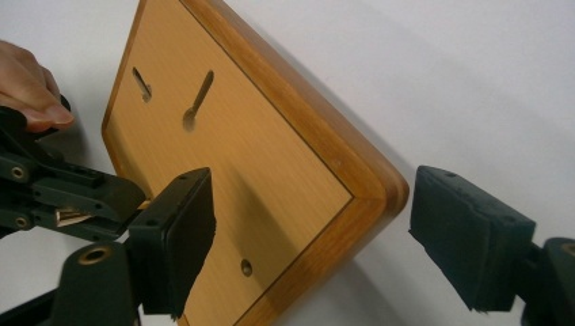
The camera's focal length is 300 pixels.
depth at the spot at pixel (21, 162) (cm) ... 13
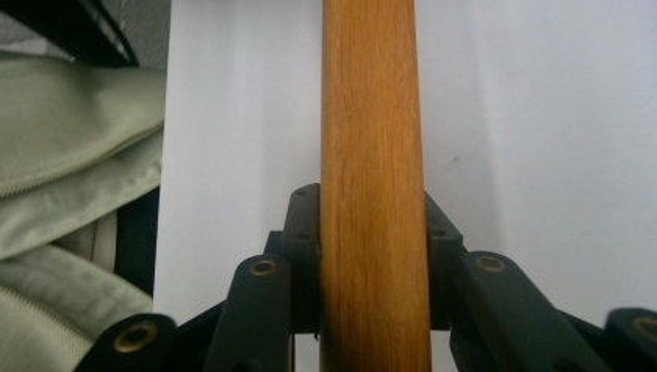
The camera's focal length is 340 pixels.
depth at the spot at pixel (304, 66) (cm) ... 24
